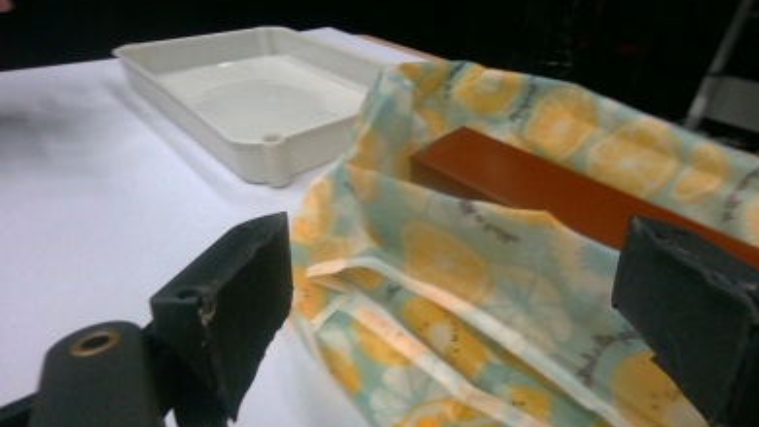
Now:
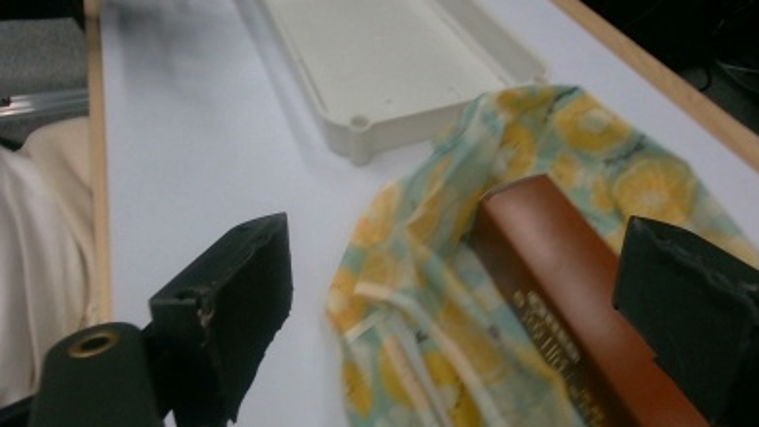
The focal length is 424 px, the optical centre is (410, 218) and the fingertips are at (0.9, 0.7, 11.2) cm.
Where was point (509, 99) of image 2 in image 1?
[410, 73]
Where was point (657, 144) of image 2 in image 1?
[546, 79]
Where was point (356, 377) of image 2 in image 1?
[333, 359]
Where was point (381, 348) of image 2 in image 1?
[352, 321]
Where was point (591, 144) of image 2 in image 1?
[493, 105]
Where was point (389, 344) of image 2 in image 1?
[359, 315]
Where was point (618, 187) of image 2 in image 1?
[529, 131]
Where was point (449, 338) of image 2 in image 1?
[423, 281]
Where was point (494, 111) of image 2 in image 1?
[399, 76]
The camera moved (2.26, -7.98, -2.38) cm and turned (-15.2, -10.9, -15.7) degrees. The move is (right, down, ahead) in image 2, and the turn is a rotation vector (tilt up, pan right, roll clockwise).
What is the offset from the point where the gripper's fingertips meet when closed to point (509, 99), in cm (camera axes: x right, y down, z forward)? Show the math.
In image 1: (410, 73)
Lens distortion: small
Without the rotation = (410, 73) rotated by (15.2, 10.9, 15.7) degrees = (561, -56)
Shift in y = -56 - 99 = -155 px
Pixels from centre = -56 - 218 = -274 px
Depth = (focal length × move down - pixels from centre × move ahead) / shift = (424 × (-7.98) - (-274) × (-2.38)) / (-155) = (-3383.52 - 652.12) / (-155) = -4035.64 / (-155) = 26.0 cm
Right of the camera = (x - centre x) × depth / focal length = (509 - 410) × 26.0 / 424 = 6.1 cm
Down from the camera = (y - centre y) × depth / focal length = (99 - 218) × 26.0 / 424 = -7.3 cm
From the fingertips = (right, down, depth) - fingertips = (6.1, -7.3, 26.0) - (0.9, 0.7, 11.2) = (5.2, -8.0, 14.8) cm
Between the fingers? no
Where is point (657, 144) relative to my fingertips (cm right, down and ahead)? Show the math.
In image 1: (546, 79)
Lens distortion: small
Without the rotation = (546, 79) rotated by (15.2, 10.9, 15.7) degrees = (727, -15)
Shift in y = -15 - 144 = -159 px
Pixels from centre = -15 - 218 = -233 px
Depth = (focal length × move down - pixels from centre × move ahead) / shift = (424 × (-7.98) - (-233) × (-2.38)) / (-159) = (-3383.52 - 554.54) / (-159) = -3938.06 / (-159) = 24.8 cm
Right of the camera ≈ 14.6 cm
Down from the camera ≈ -4.4 cm
From the fingertips = (right, down, depth) - fingertips = (14.6, -4.4, 24.8) - (0.9, 0.7, 11.2) = (13.7, -5.1, 13.6) cm
Between the fingers? no
